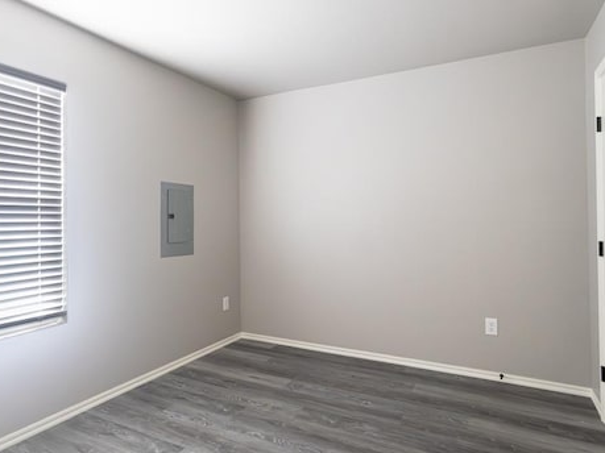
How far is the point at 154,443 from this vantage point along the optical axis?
88.9 inches

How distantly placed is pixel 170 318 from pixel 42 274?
1.20 meters

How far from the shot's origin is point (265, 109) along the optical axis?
4149 millimetres

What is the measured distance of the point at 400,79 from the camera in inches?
139

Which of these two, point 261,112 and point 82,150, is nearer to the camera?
point 82,150

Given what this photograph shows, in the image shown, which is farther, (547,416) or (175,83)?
(175,83)

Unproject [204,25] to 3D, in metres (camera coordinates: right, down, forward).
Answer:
(-0.66, -1.35, 2.60)

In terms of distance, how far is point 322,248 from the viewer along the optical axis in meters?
3.89

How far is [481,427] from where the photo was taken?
2.51 m

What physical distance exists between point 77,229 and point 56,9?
1.38 metres

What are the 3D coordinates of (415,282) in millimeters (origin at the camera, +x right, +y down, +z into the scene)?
(965, 479, 3511)

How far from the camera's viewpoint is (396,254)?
3.58 m

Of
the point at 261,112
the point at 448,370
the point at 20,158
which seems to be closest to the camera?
the point at 20,158

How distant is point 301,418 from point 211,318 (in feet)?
5.26

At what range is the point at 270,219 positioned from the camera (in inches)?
163

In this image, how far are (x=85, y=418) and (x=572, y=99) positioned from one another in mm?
4004

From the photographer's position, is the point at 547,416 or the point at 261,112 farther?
the point at 261,112

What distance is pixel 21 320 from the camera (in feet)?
7.51

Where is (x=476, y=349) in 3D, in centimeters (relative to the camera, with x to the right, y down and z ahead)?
(139, 99, 332)

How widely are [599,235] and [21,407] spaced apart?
144 inches

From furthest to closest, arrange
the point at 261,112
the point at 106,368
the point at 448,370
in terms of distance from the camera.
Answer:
1. the point at 261,112
2. the point at 448,370
3. the point at 106,368

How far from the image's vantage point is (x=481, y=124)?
3.26m

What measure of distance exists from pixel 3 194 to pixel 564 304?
3795mm
